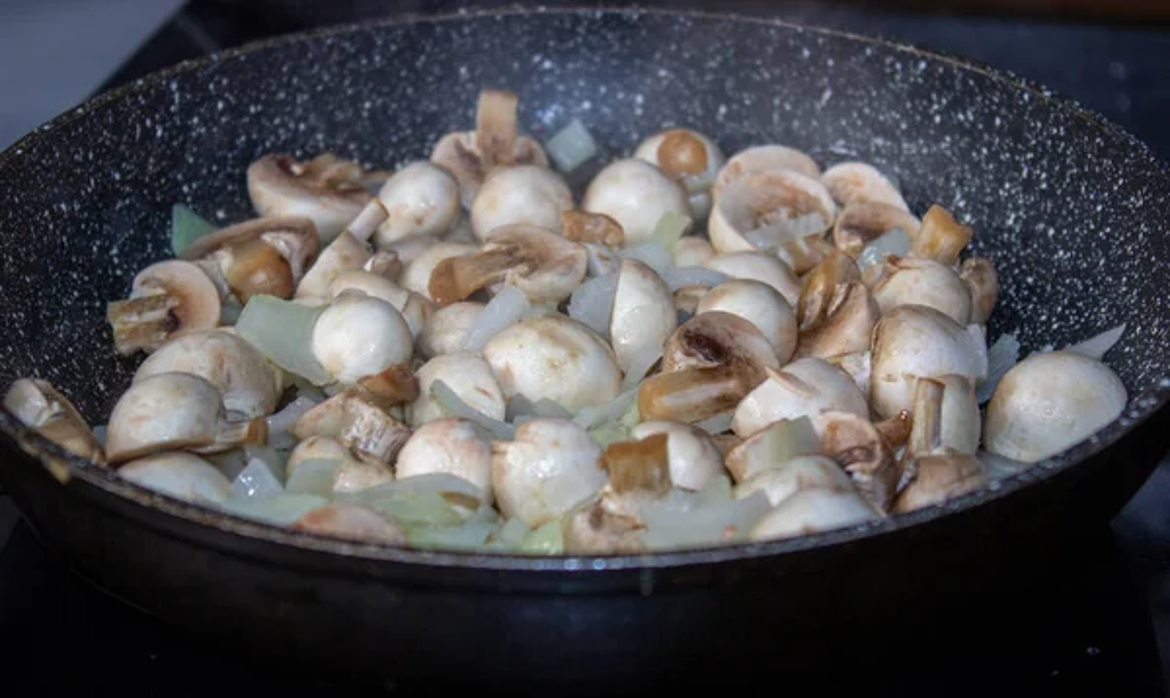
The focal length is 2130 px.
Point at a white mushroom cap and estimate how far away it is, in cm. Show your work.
Location: (1052, 404)
Opposite edges: (983, 435), (1116, 377)
Size in the image = sqrt((1116 - 983)**2 + (435 - 377)**2) = 145 px
Real size ~ 3.7 cm
Distance = focal length * real size / size in the image = 2130 * 3.7 / 145 = 54.4 cm
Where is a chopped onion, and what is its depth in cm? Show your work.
Location: (702, 523)
Opposite edges: (646, 533), (767, 511)
Size in the image = sqrt((767 - 646)**2 + (533 - 511)**2) = 123 px
Real size ~ 2.8 cm
Distance = focal length * real size / size in the image = 2130 * 2.8 / 123 = 48.5 cm
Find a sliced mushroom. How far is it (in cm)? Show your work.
Location: (174, 420)
Opposite edges: (110, 420), (266, 424)
Size in the image = sqrt((266 - 110)**2 + (424 - 420)**2) = 156 px
Real size ~ 3.8 cm
Distance = focal length * real size / size in the image = 2130 * 3.8 / 156 = 51.9 cm
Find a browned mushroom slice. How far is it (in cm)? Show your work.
Location: (513, 266)
Opposite edges: (431, 277), (587, 256)
Size in the image = sqrt((587 - 431)**2 + (277 - 256)**2) = 157 px
Real size ~ 4.4 cm
Distance = focal length * real size / size in the image = 2130 * 4.4 / 157 = 59.7 cm
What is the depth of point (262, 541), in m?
0.439
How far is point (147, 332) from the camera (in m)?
0.590
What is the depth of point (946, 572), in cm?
46.1
